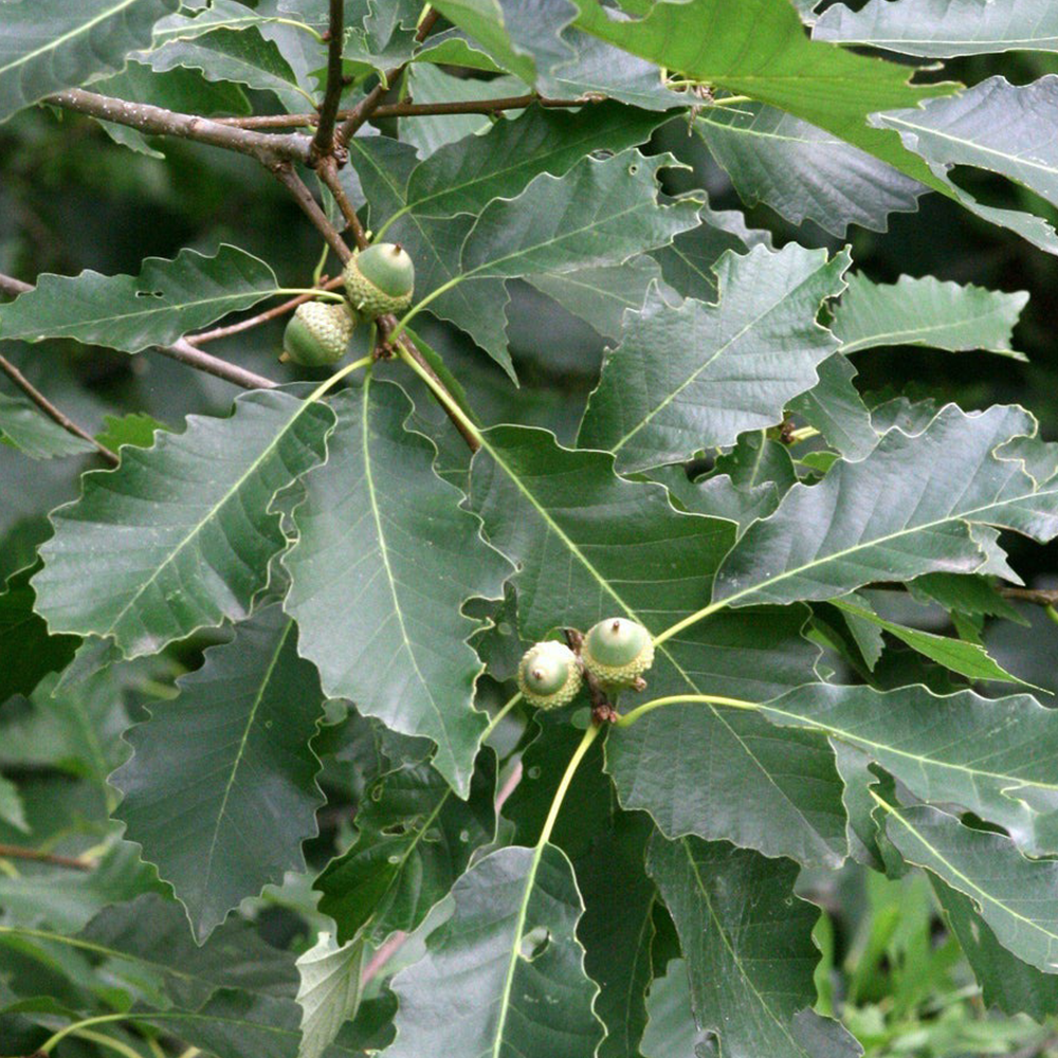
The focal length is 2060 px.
* **the pale green stem located at column 683, row 700 range from camera:** 58cm
* **the serrated green leaf located at column 655, row 582 depth estimate:** 59cm
* **viewer distance to the brown woody twig located at column 413, row 109:** 64cm
* **depth at the spot at column 907, row 728:** 58cm
* **the insect-chewed leaf located at column 393, row 578 z distance from camera:** 57cm
* **the spot at column 804, row 362 depth estimate:** 61cm
